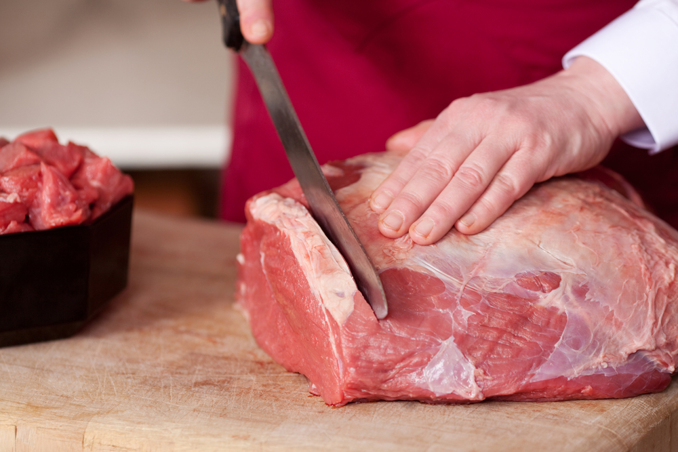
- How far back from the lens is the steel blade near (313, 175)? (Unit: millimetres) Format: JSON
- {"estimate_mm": 625}
